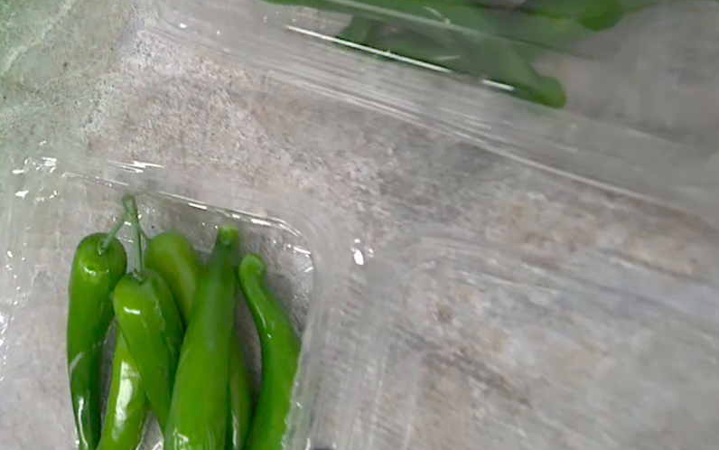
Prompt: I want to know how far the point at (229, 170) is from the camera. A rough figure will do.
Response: 0.26 m

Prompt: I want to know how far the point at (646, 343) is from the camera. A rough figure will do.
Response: 0.23 m

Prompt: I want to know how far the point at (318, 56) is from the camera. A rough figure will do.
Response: 0.25 m

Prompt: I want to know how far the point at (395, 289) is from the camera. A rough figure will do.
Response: 0.24 m

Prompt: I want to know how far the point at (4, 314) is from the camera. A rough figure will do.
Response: 0.28 m

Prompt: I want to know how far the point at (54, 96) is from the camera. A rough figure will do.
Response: 0.28 m

